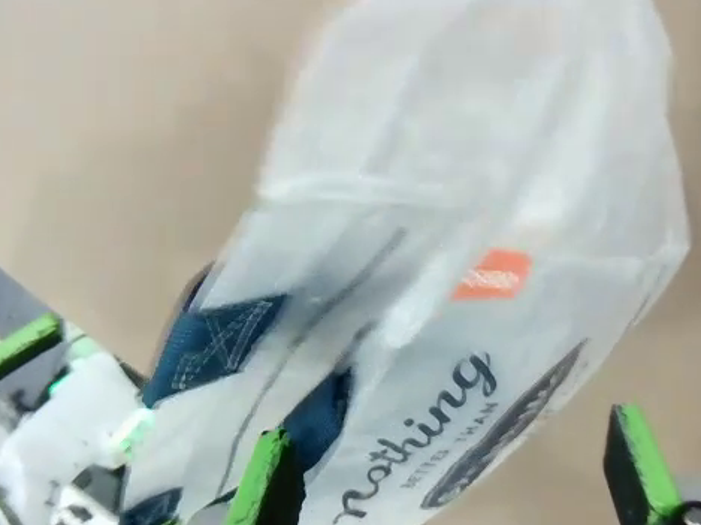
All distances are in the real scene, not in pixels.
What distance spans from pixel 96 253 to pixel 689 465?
582 mm

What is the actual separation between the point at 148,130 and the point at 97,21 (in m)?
0.115

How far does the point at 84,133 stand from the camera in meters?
0.462

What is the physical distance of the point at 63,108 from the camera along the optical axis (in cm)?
46.2

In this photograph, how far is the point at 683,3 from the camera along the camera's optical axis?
0.252 metres

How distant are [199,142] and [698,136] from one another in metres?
0.358

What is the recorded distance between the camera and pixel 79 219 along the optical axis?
1.659 feet

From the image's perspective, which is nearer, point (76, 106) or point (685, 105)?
point (685, 105)

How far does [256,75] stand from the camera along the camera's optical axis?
0.376 meters

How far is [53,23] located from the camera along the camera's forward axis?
16.92 inches

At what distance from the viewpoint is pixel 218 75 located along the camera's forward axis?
1.270 ft

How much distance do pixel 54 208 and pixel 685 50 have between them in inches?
22.59

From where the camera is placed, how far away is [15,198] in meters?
0.542

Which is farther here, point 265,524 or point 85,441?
point 85,441

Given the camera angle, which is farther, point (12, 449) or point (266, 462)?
point (12, 449)

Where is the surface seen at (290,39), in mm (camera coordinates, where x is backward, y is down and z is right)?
(-356, -155, -43)

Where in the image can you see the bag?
(485, 204)

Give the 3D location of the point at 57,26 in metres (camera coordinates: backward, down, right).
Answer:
(-0.430, -0.227, -0.279)
